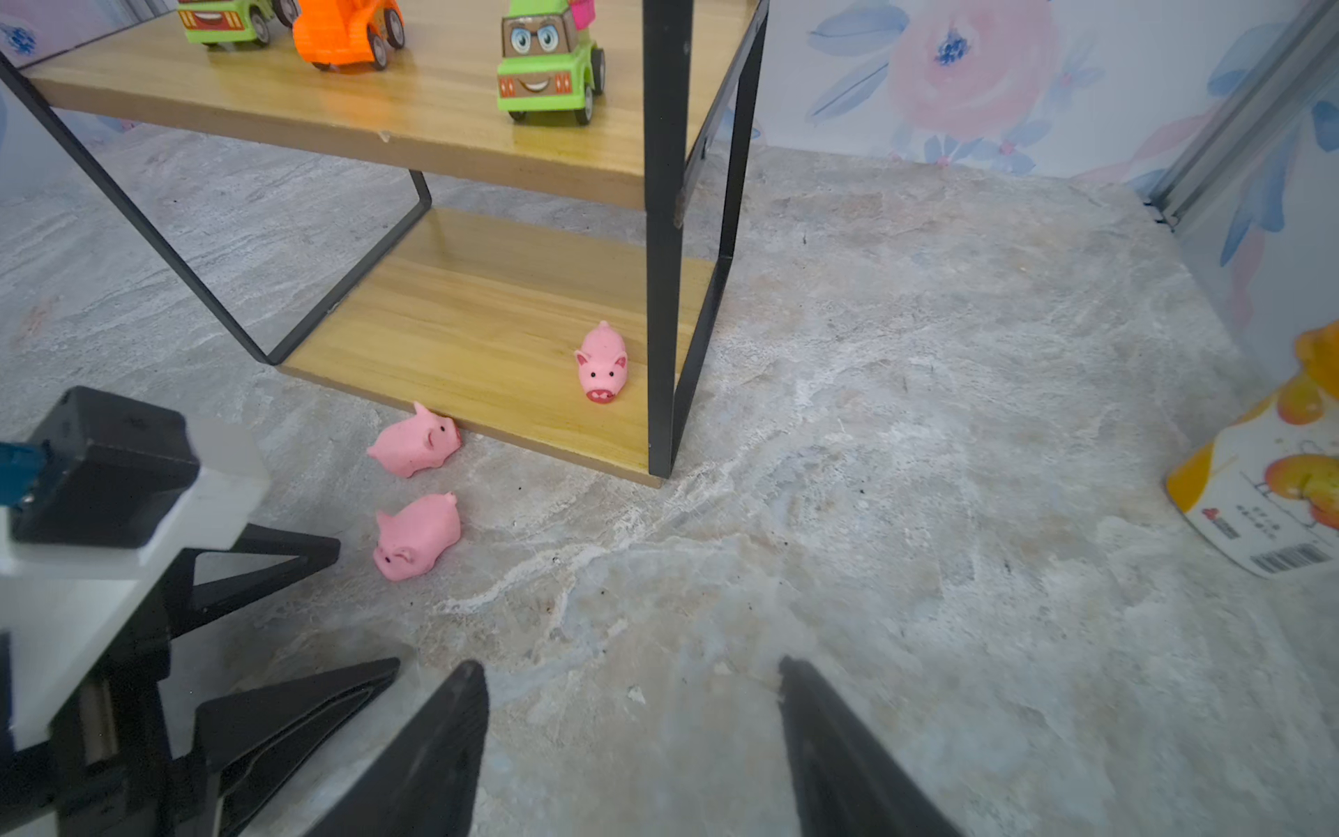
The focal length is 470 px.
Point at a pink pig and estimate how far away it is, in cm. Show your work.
Location: (420, 530)
Edges: (407, 506), (428, 570)
Span in pixels = √((428 − 407)² + (570 − 506)²) = 67 px
True span ≈ 3.3 cm
Distance = focal length × true span / span in pixels = 470 × 3.3 / 67 = 23.1 cm
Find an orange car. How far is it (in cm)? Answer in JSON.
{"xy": [341, 30], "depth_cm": 17.9}
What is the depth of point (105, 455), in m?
0.116
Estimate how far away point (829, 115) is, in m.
0.510
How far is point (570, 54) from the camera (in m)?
0.147
